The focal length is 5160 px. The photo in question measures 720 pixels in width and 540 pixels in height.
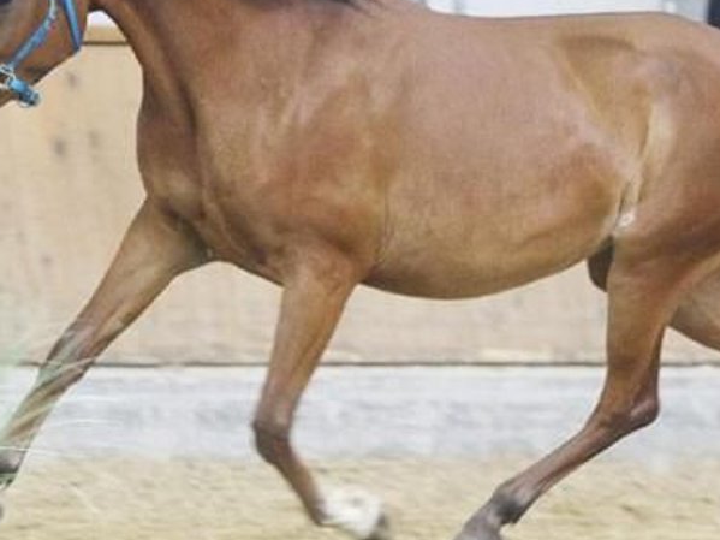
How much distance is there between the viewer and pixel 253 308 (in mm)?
17131

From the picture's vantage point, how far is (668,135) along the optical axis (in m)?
14.4

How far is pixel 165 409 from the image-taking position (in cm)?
1667

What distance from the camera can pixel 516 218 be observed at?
1419 centimetres

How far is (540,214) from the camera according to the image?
560 inches

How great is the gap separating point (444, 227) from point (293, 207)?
666 millimetres

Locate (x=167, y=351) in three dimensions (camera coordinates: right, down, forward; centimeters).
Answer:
(-63, 27, 1701)

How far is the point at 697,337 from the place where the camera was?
49.0 feet

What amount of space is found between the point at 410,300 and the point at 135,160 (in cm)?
115

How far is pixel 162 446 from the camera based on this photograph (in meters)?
16.7

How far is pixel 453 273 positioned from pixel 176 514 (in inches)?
65.8

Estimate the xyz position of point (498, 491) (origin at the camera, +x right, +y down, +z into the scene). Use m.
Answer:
(0.38, 0.61, 14.27)

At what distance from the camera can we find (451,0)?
1834 cm

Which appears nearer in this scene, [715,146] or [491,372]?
[715,146]

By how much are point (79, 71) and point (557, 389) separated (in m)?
1.92

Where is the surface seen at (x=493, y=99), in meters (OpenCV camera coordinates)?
(0.37, -0.47, 14.22)

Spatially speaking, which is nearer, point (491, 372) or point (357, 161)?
point (357, 161)

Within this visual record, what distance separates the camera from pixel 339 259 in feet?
45.0

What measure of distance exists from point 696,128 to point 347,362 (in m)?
3.05

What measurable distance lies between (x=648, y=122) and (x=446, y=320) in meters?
3.10

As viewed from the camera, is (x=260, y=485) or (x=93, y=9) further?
(x=260, y=485)
